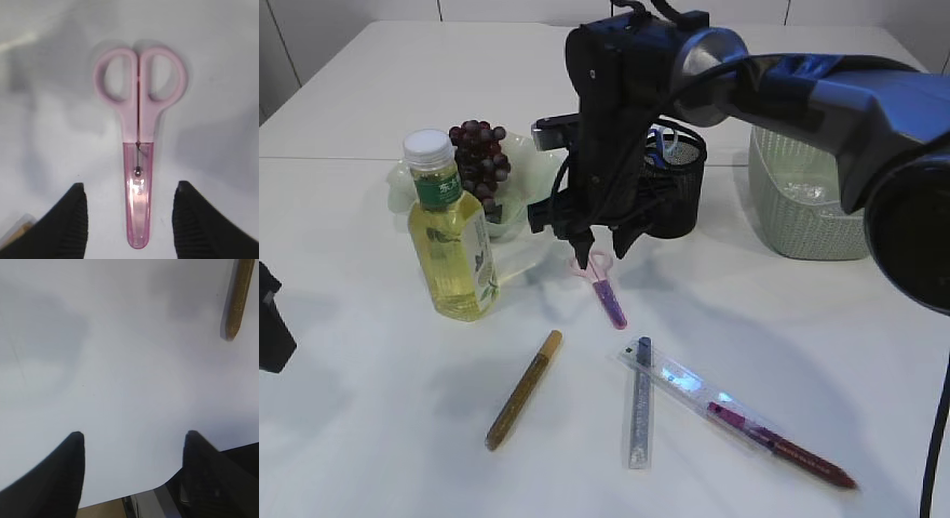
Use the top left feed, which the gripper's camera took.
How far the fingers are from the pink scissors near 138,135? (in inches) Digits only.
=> 2.2
